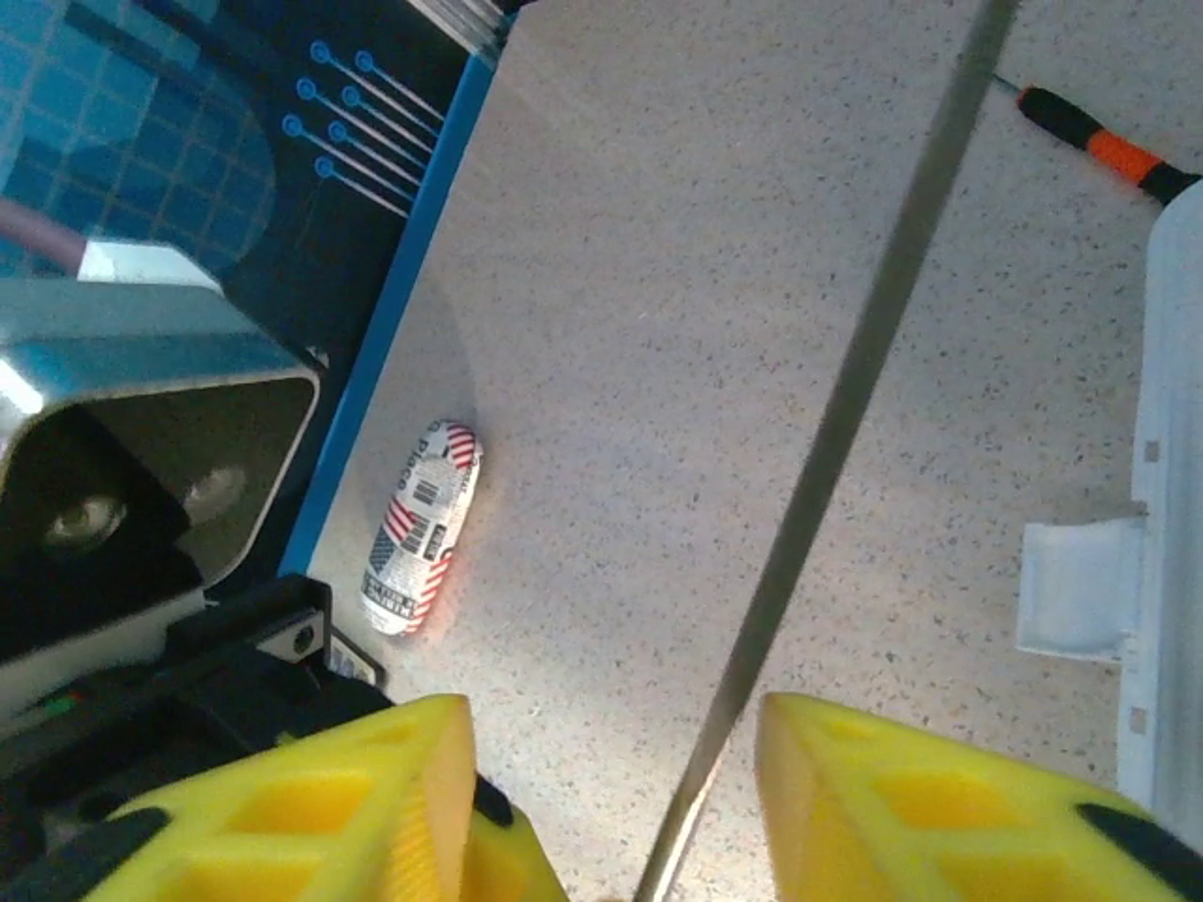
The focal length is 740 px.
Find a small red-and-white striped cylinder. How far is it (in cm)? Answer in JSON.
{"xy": [423, 527], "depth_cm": 53.2}
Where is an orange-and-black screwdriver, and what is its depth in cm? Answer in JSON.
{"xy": [1100, 141], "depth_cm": 31.7}
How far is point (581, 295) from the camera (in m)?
0.53
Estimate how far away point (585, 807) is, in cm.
41.0
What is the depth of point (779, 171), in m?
0.44
